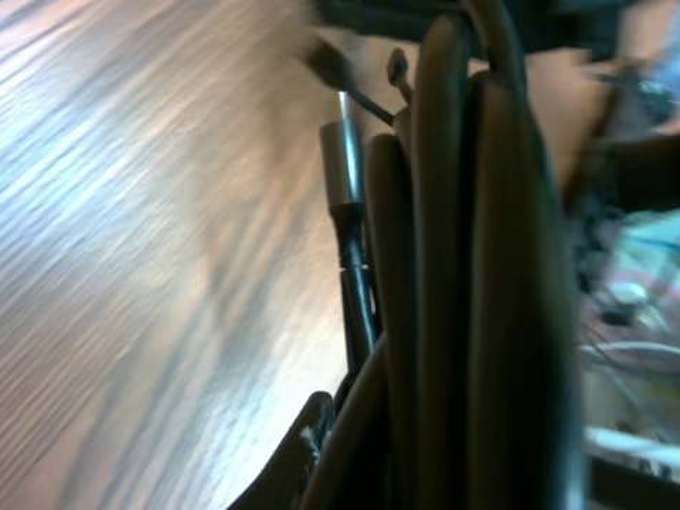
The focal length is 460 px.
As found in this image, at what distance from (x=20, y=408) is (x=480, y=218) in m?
0.211

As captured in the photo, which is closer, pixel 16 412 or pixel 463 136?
pixel 463 136

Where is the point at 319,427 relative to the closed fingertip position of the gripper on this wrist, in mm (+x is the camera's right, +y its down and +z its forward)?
(-8, -5, -18)

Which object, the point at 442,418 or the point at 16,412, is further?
the point at 16,412

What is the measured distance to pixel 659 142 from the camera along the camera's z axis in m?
0.337

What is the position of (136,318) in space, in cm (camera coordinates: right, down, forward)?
(-9.4, 2.9, 21.8)

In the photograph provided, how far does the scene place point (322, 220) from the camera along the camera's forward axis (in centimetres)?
27.1

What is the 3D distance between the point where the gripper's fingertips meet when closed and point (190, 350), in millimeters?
156

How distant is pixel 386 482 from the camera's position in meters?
0.063

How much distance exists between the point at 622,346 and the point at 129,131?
1720mm

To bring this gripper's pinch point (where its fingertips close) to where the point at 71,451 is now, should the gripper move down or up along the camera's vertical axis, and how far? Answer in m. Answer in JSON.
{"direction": "down", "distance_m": 0.050}

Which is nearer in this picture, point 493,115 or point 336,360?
point 493,115

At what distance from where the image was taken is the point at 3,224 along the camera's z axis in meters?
0.194

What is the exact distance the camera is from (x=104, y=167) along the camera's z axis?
21.4cm

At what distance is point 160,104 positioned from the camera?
0.749ft

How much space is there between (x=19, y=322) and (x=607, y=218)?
15.98 inches

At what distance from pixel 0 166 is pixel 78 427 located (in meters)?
0.114

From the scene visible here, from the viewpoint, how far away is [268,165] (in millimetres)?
256

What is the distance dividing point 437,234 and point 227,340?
0.195m

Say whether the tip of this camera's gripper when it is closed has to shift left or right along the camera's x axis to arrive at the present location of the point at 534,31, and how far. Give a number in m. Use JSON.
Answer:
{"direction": "right", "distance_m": 0.062}

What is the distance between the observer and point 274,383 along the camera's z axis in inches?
9.88

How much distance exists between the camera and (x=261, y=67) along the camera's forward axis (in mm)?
257

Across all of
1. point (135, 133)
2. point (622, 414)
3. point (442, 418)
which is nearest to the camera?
point (442, 418)

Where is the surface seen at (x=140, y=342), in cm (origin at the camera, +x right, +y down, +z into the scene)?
(-9.2, 4.0, 21.8)

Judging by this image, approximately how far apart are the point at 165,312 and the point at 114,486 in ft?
0.260

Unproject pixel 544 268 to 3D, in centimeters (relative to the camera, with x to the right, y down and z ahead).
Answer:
(2.5, 0.2, 5.5)

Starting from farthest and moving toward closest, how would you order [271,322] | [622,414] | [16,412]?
[622,414] > [271,322] > [16,412]
